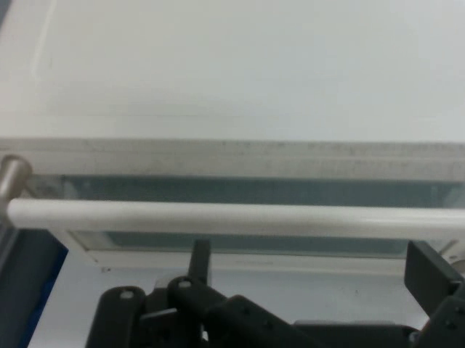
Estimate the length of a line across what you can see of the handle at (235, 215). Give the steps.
True size ≈ 2.2 cm
Edges: (235, 234), (236, 204)
Size in pixels = √((236 - 235)² + (234 - 204)²) = 30 px
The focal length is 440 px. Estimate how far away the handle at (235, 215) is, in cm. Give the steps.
Depth = focal length × true size / size in pixels = 440 × 2.2 / 30 = 32.3 cm
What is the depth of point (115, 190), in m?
0.373
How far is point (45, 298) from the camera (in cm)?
58.7
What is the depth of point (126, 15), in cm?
37.1
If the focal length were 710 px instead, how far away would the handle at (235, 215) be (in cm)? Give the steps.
Depth = focal length × true size / size in pixels = 710 × 2.2 / 30 = 52.1 cm
